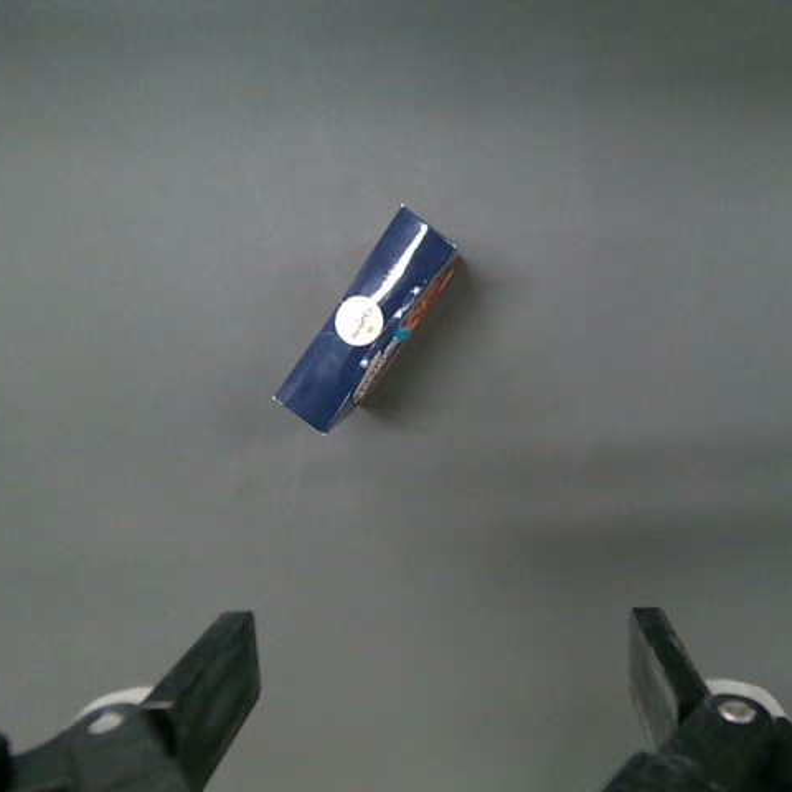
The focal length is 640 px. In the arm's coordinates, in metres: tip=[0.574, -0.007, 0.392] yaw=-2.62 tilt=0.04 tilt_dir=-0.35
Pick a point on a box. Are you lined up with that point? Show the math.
Box: at (368, 344)
Going straight down, the gripper lands at: (480, 406)
Offset right in the picture ≈ -0.070 m
Offset up in the picture ≈ 0.057 m
Picture right, in the arm's axes = (cos(yaw), sin(yaw)) = (cos(-2.62), sin(-2.62)) = (-0.867, -0.498)
Picture up, in the arm's axes = (-sin(yaw), cos(yaw)) = (0.498, -0.867)
Move = offset right * picture right + offset up * picture up = -0.070 * (-0.867, -0.498) + 0.057 * (0.498, -0.867) = (0.089, -0.015) m
New position = tip + move = (0.574, -0.007) + (0.089, -0.015) = (0.663, -0.022) m
Distance to move = sqrt(0.089^2 + (-0.015)^2) = 0.090 m
Lined up (within 0.02 m)? 0.090 >= 0.02, so no
